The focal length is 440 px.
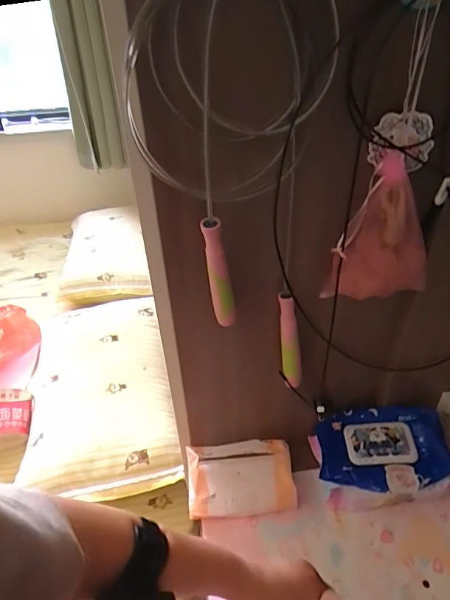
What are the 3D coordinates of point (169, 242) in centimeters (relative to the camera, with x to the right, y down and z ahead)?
(-6.0, -6.3, 47.4)

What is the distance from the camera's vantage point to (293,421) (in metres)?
0.677

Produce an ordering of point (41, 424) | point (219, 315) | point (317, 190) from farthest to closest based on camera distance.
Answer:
point (41, 424) > point (219, 315) > point (317, 190)

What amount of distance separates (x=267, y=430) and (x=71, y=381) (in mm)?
624

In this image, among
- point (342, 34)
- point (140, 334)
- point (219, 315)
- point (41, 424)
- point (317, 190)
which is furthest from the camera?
point (140, 334)

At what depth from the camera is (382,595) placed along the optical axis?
1.889 feet

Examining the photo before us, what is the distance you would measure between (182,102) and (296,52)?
0.364 feet

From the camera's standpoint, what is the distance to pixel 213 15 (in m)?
0.330

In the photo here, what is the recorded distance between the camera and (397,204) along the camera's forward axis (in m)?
0.425

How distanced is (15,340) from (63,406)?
340mm

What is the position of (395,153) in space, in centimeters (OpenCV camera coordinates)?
(15.9, -13.7, 41.1)

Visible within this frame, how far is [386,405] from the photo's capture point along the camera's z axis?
67.3 cm

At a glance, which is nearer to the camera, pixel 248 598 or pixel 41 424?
pixel 248 598

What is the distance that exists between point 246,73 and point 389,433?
526 millimetres

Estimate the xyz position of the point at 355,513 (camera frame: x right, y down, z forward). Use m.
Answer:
(0.195, 0.319, 0.654)

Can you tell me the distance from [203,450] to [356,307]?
0.332 meters

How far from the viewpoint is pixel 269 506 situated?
2.132 feet

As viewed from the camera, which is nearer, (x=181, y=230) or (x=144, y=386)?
(x=181, y=230)

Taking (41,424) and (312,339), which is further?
(41,424)

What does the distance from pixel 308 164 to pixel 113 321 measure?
934 mm

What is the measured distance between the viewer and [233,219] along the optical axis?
17.11 inches

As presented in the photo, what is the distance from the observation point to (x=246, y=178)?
0.420 m

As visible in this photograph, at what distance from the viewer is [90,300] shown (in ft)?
4.377
